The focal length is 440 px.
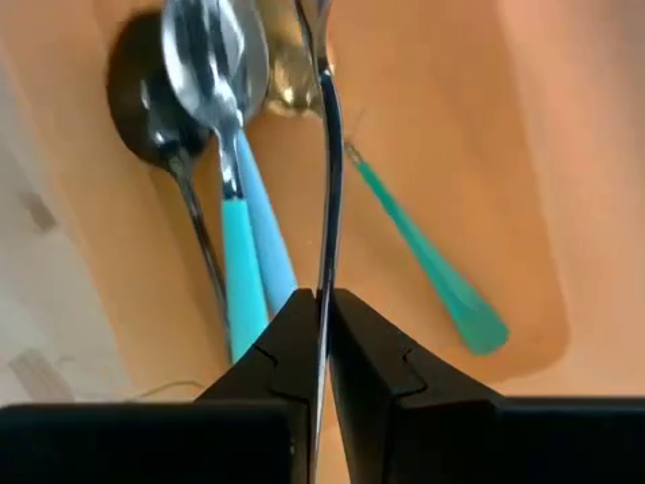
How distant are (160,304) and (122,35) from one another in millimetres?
118

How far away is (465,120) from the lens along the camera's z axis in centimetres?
19.8

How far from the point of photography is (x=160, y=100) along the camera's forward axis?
0.541 ft

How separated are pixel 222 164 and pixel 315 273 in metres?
0.065

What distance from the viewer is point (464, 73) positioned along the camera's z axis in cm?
19.5

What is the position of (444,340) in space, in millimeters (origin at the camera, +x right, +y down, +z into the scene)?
(58, 48, 217)

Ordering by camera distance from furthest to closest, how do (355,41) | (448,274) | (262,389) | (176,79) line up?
(448,274) → (355,41) → (176,79) → (262,389)

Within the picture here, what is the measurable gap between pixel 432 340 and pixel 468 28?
0.464ft

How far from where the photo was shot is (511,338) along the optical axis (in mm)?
217

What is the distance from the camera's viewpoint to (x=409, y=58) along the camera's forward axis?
192 millimetres

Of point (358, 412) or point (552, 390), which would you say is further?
point (552, 390)

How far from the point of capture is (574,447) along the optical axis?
38 millimetres

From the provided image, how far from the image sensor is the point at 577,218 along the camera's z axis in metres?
0.207

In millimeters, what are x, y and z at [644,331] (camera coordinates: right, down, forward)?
(151, 42, 217)

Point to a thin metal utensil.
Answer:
(332,202)

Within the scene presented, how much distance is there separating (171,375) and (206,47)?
15.1cm

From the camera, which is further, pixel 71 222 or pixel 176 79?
pixel 71 222

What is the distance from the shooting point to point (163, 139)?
169 millimetres
